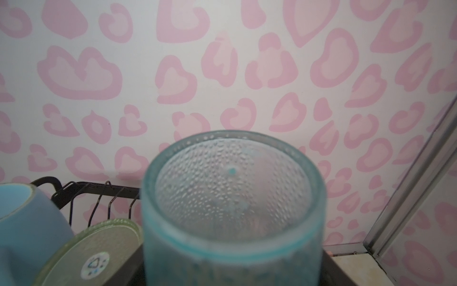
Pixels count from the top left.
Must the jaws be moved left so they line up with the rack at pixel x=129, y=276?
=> yes
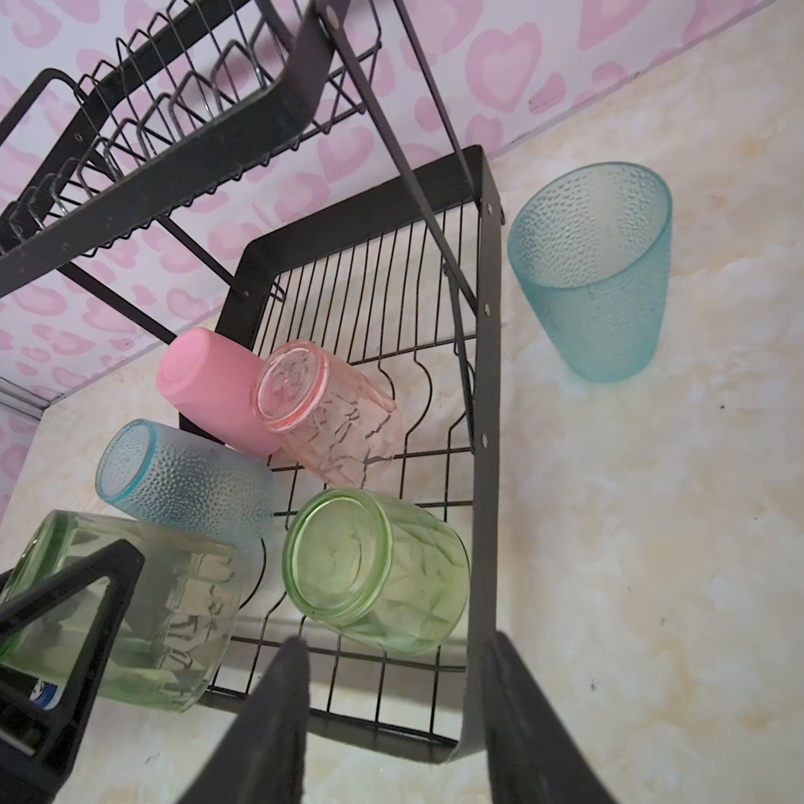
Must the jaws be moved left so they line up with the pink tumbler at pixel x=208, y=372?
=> yes
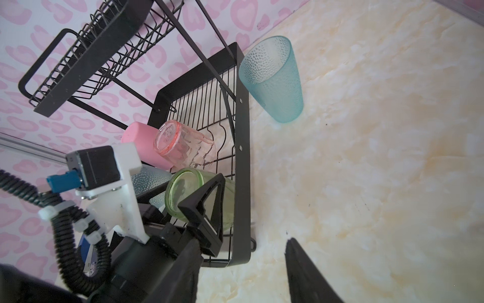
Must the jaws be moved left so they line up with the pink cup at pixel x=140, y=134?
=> yes
